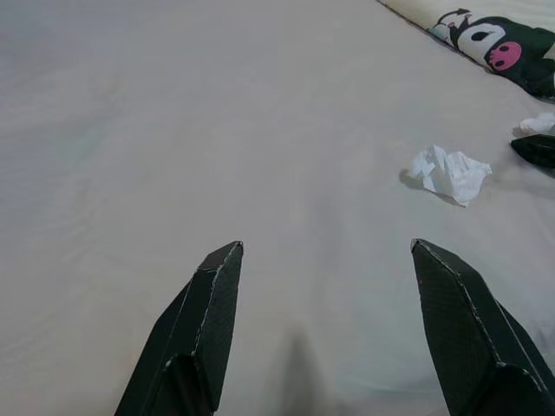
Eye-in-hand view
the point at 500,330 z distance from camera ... 2.7 inches
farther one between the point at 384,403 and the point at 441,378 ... the point at 384,403
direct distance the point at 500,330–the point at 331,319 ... 5.0 inches
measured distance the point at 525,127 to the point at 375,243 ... 9.9 inches
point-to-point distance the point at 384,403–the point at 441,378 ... 3.9 inches
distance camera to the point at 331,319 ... 7.5 inches
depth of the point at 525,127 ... 14.2 inches
